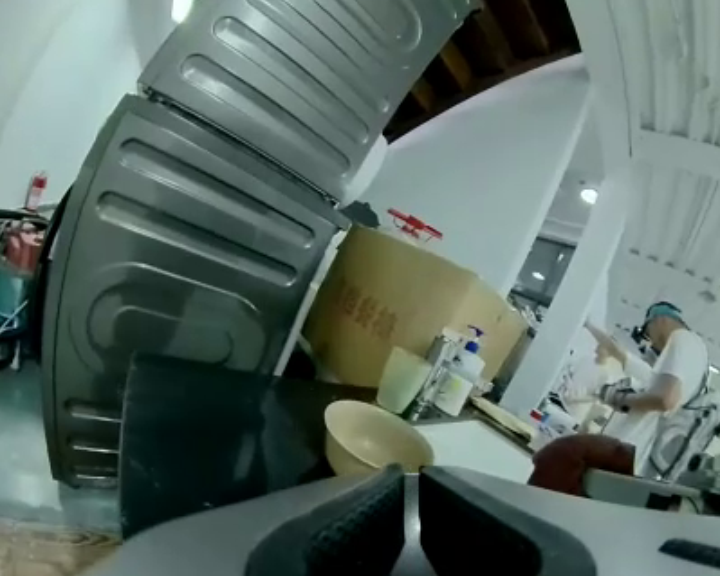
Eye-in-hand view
What's the camera's distance to pixel column 387, row 289? A rough figure will do.
=> Its depth is about 77 centimeters.
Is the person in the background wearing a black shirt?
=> No, the person is wearing a white shirt.
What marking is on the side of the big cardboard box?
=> It has reddish printed characters on its side.
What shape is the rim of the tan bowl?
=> The rim of the bowl is round.
Pixel column 536, row 273 and the bowl at column 376, row 434: distance? A rough figure will do.
=> approx 554 centimeters
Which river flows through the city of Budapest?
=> The Danube
Distance, pixel column 387, row 289 to pixel column 572, row 288? A rough figure will do.
=> Approximately 162 centimeters.
